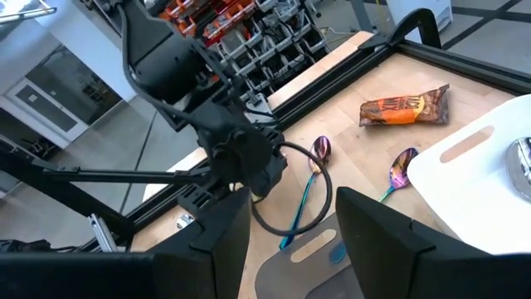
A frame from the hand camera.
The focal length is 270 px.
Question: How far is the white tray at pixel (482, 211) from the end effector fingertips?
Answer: 26.6 cm

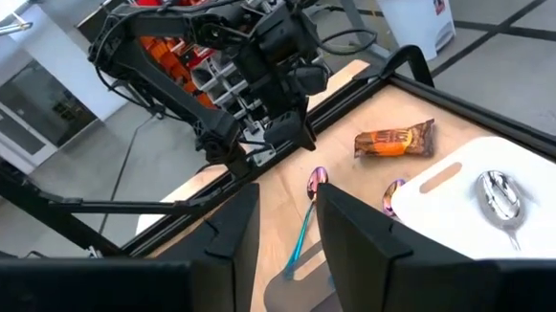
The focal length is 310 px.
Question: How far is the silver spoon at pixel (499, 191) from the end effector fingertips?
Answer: 35.0 cm

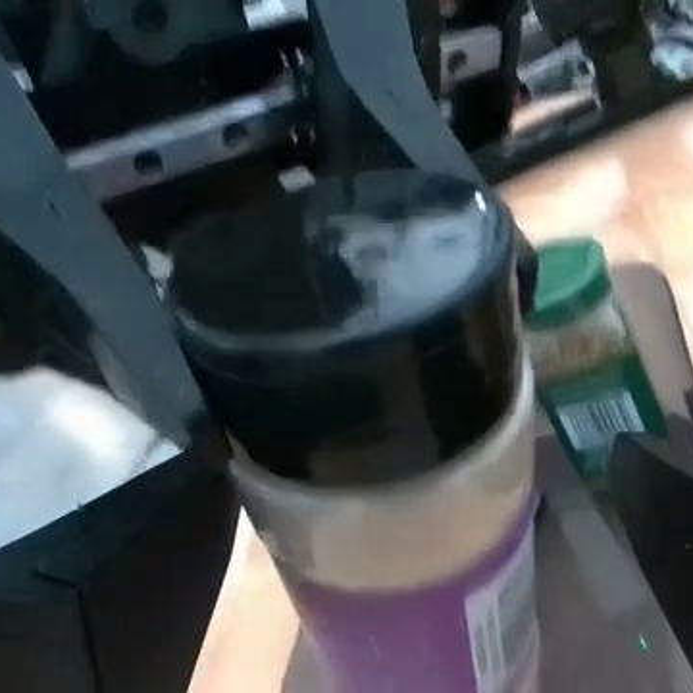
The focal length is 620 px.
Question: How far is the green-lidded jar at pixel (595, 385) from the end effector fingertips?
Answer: 15.5 cm

